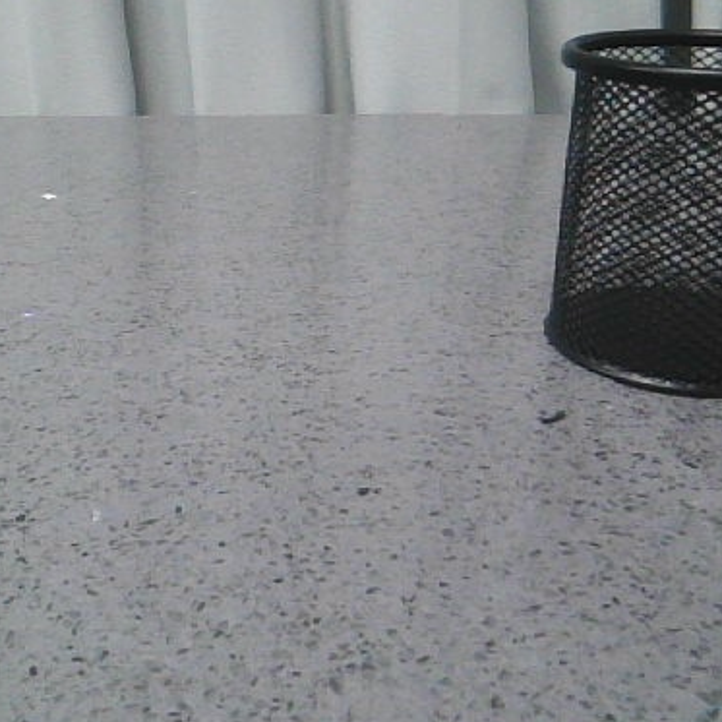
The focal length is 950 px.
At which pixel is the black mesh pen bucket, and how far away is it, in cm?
(703, 169), 26.3 cm
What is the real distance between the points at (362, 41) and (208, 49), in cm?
10.8
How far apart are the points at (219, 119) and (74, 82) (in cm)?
10.3
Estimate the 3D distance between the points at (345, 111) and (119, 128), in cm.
17.2
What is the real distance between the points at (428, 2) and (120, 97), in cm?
22.3
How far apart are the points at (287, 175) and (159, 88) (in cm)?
12.0
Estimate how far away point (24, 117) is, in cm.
71.1
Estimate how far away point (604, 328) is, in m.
0.294
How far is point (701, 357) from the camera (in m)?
0.282
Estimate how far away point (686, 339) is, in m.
0.281
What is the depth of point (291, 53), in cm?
66.1
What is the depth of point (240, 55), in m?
0.657
